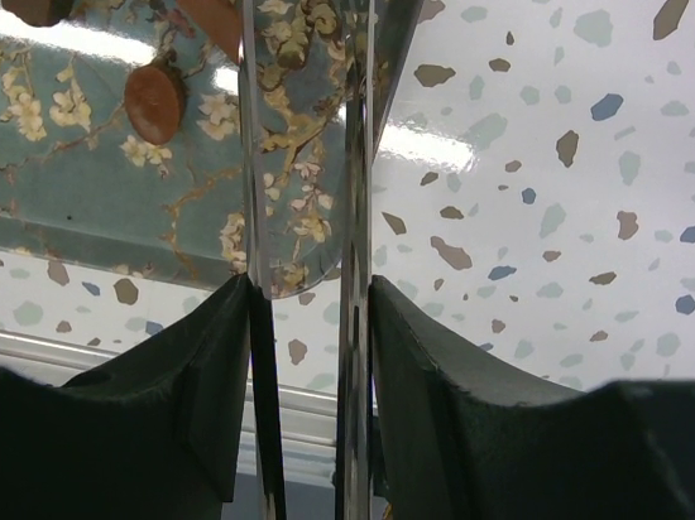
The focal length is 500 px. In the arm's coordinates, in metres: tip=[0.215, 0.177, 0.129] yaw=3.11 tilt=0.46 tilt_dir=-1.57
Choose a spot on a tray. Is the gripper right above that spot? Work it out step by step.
Tray: pixel (22, 99)
Where the gripper would land: (314, 169)
Error right in the picture ≈ -0.141 m
Error up in the picture ≈ 0.037 m
Picture right, in the arm's axes = (cos(yaw), sin(yaw)) = (cos(3.11), sin(3.11)) = (-1.000, 0.032)
Picture up, in the arm's axes = (-sin(yaw), cos(yaw)) = (-0.032, -1.000)
Move = error right · picture right + error up · picture up = -0.141 · (-1.000, 0.032) + 0.037 · (-0.032, -1.000) = (0.140, -0.042) m
New position = tip + move = (0.215, 0.177) + (0.140, -0.042) = (0.355, 0.135) m
Length of the move = √(0.140² + (-0.042)²) = 0.146 m
Lined up (within 0.02 m)? 0.146 ≥ 0.02, so no
